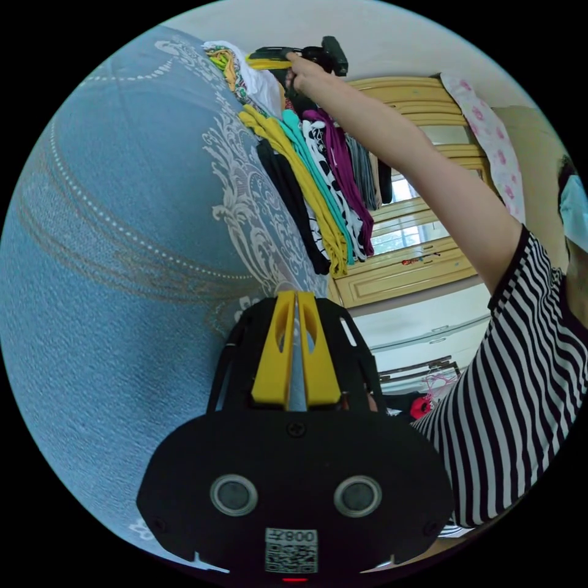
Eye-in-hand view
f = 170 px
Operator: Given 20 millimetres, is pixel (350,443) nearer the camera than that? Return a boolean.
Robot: false
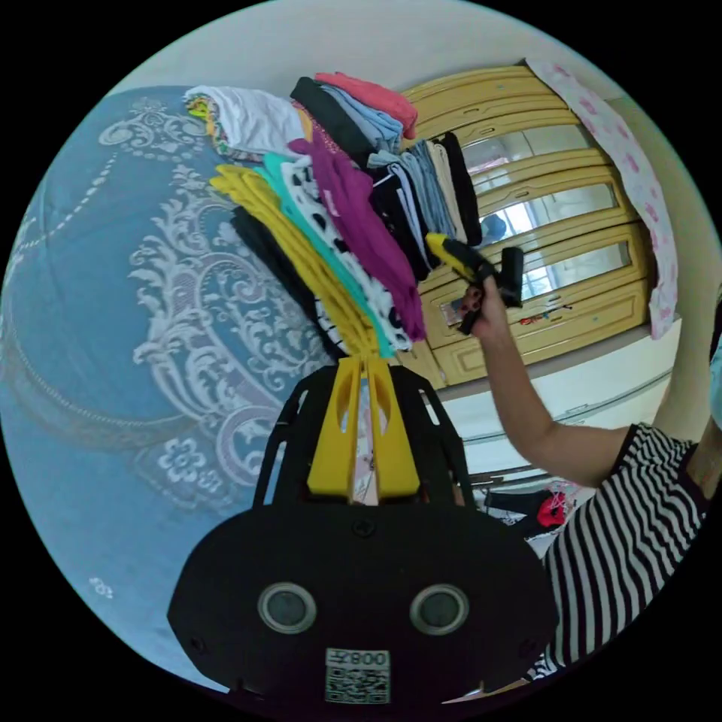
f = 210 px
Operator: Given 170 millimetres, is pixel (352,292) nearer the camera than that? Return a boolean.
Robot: false
